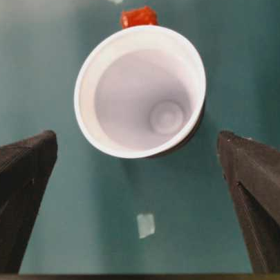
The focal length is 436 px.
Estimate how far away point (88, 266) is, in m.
0.323
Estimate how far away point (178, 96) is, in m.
0.304
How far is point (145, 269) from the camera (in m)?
0.322
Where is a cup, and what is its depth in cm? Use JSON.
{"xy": [140, 91], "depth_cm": 29.9}
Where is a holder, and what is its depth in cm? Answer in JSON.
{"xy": [138, 17], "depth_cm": 26.8}
